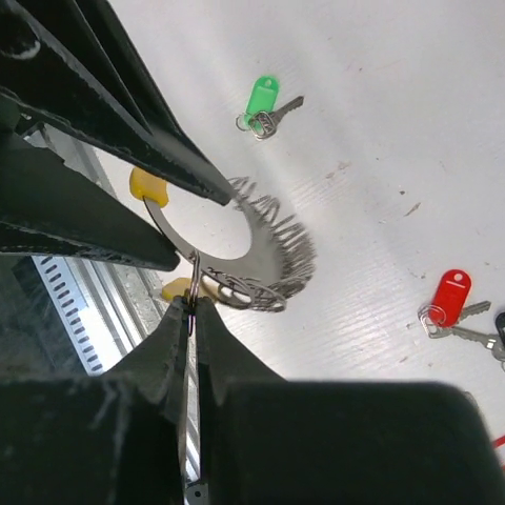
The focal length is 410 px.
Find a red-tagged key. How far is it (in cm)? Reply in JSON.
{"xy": [453, 288], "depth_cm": 33.2}
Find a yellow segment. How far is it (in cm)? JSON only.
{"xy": [147, 186], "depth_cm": 16.2}
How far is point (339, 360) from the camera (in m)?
0.36
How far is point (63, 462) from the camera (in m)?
0.03
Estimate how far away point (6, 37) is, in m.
0.08
